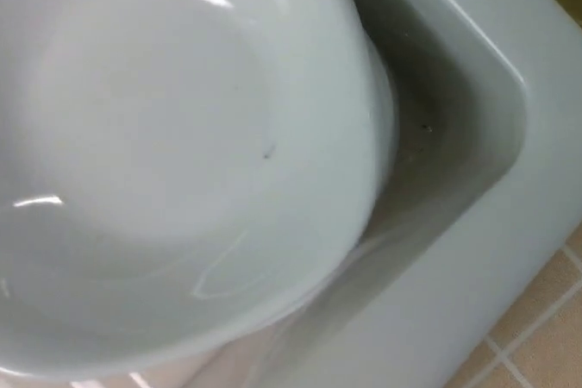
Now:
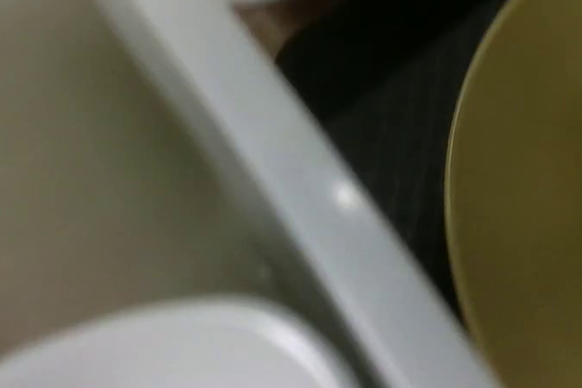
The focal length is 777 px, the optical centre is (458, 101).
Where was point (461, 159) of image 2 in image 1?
out of view
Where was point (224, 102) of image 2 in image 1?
out of view
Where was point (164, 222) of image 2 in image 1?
out of view
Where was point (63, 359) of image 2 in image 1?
out of view
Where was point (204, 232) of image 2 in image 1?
out of view
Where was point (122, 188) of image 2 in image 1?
out of view
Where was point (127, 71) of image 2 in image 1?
out of view
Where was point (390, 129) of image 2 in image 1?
out of view
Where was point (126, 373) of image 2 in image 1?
out of view
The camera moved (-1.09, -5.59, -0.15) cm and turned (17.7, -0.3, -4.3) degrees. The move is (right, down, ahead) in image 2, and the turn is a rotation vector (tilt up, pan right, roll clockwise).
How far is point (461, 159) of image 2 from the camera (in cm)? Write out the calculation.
In image 1: out of view, so can't triangulate
Depth by eye ≈ 27.5 cm
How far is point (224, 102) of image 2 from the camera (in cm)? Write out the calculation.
In image 1: out of view, so can't triangulate
Depth by eye ≈ 21.2 cm
